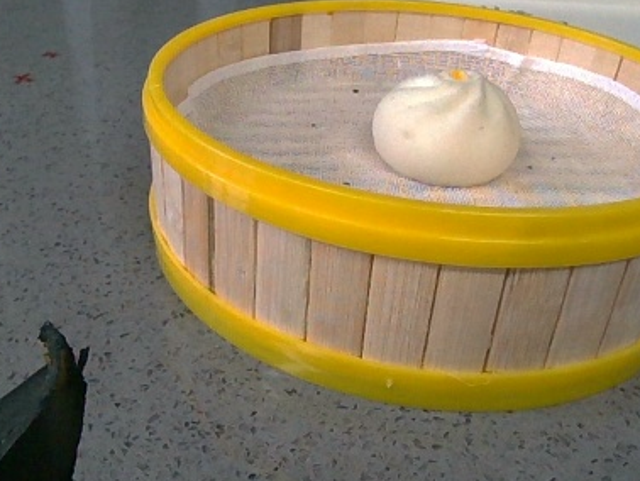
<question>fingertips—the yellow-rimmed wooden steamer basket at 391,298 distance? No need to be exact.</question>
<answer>8 centimeters.</answer>
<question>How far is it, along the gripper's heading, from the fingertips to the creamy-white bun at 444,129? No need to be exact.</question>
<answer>16 centimeters.</answer>
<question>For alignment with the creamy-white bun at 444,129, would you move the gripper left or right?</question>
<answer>Right.</answer>
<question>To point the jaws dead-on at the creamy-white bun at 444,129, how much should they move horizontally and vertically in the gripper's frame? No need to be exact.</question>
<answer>5 centimeters to the right; 2 centimeters down.</answer>
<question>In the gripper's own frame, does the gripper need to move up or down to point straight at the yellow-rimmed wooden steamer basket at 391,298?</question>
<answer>Down.</answer>
